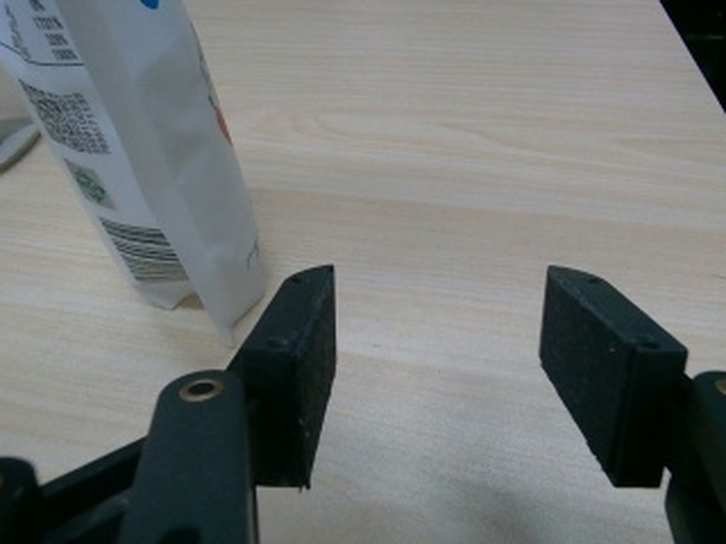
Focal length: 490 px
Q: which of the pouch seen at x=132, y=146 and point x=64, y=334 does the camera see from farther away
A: Point x=64, y=334.
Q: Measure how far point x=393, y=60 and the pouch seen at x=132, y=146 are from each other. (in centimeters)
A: 24.8 cm.
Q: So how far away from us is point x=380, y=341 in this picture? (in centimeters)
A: 15.7 cm.
